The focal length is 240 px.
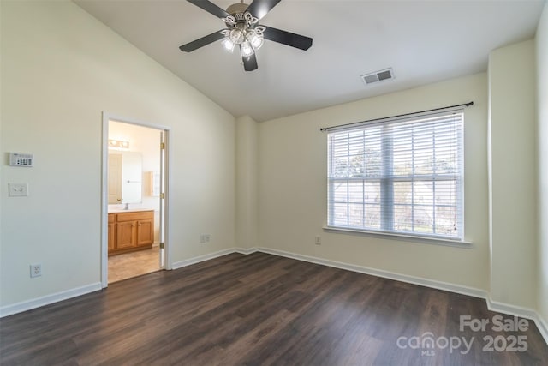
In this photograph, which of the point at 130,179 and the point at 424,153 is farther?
the point at 130,179

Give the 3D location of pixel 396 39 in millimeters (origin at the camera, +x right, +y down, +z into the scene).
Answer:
(1267, -1483, 2506)

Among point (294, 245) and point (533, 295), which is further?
point (294, 245)

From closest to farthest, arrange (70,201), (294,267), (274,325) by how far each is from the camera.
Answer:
(274,325) < (70,201) < (294,267)

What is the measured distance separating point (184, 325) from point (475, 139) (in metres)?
3.63

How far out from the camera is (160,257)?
12.3 feet

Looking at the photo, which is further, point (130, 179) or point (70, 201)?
point (130, 179)

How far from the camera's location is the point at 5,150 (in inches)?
92.2

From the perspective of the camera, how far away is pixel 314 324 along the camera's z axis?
2197mm

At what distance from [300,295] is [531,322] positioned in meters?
2.12

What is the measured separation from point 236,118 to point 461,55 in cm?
349

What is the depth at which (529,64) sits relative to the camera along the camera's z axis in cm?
230

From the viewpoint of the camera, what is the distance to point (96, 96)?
9.63 ft

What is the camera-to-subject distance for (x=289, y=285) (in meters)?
3.09

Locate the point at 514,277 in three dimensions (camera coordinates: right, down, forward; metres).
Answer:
(2.32, 0.91, 2.34)

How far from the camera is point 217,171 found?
4422 mm

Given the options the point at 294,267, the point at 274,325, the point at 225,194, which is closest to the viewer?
the point at 274,325

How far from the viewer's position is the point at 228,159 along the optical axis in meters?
4.63

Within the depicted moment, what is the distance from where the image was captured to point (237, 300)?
2662 millimetres

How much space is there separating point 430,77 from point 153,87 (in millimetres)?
3677

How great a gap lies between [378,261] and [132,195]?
486 centimetres

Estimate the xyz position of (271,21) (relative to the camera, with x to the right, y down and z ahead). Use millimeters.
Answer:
(-32, -1714, 2574)

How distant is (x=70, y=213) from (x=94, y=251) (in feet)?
1.76
